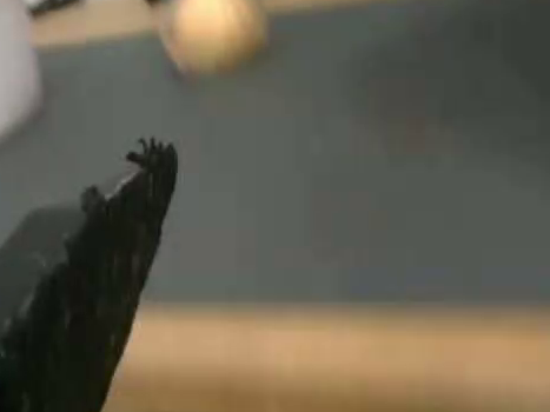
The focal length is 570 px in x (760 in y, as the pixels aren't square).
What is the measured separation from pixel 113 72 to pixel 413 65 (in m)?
0.319

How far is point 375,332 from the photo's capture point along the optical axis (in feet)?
0.761

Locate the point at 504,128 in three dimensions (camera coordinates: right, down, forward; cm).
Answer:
(13.2, -3.3, 31.3)

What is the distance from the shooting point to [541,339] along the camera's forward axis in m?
0.203

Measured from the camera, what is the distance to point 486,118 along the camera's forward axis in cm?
32.8

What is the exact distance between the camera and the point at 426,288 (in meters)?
0.239

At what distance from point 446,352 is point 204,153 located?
22.3 cm

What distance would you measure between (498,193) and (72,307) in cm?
22.8

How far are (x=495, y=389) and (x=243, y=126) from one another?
25.2 centimetres

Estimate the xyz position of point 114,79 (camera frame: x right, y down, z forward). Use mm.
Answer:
(-152, -93, 585)

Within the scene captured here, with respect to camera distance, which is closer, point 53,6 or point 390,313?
point 390,313

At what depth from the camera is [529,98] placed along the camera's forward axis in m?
0.333

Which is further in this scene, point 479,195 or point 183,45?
point 183,45

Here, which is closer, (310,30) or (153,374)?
(153,374)

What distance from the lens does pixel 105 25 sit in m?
0.813

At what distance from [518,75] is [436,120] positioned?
0.069 meters

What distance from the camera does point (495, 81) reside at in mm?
362

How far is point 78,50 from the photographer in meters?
0.715

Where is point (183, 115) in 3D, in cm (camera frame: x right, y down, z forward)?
(-6.8, -5.3, 45.6)

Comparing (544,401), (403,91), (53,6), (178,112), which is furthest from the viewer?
(53,6)

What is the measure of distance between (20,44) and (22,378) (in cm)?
47.4

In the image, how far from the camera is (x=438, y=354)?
214 mm

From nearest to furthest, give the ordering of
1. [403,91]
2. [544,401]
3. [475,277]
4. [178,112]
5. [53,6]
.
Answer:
1. [544,401]
2. [475,277]
3. [403,91]
4. [178,112]
5. [53,6]
